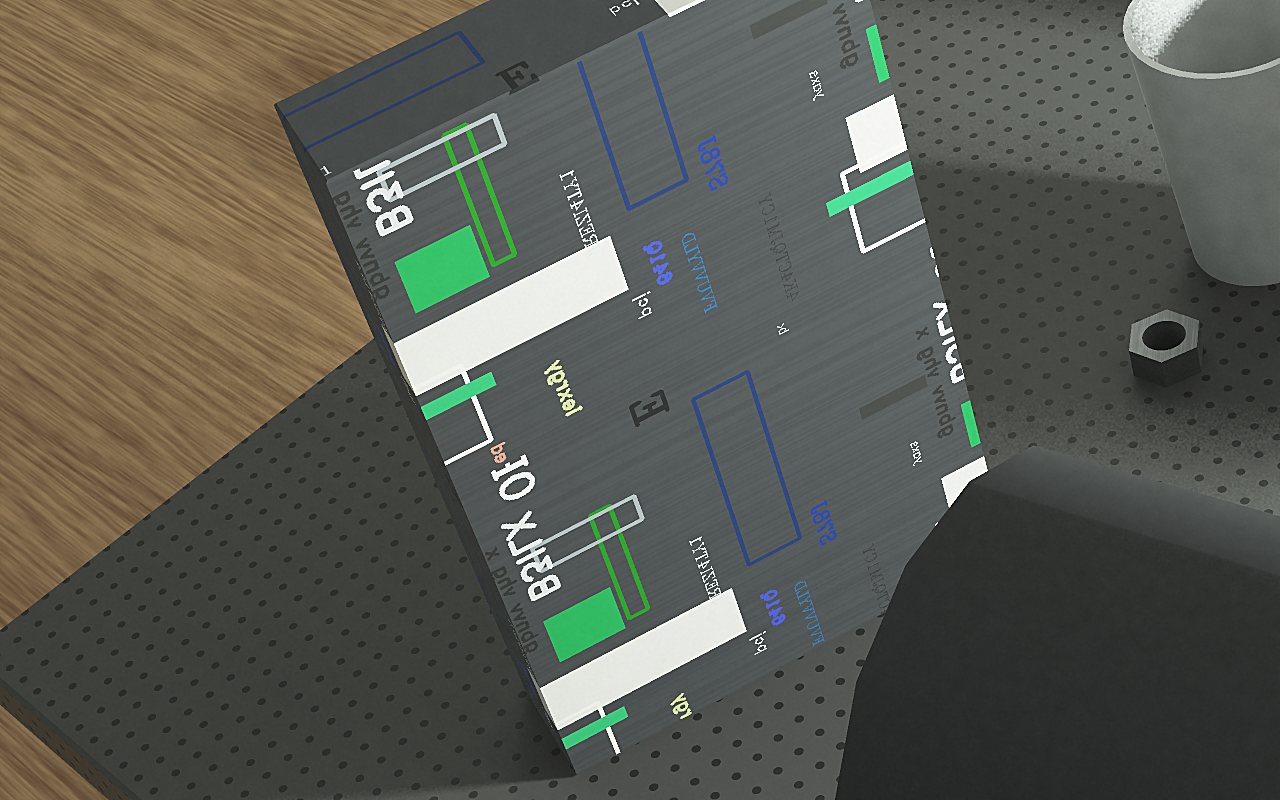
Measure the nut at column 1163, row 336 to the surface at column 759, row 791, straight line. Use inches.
10 inches
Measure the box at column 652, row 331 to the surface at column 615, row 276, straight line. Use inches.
1 inch
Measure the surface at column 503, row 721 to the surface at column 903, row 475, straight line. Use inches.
7 inches
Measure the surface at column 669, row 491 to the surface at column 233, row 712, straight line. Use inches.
9 inches
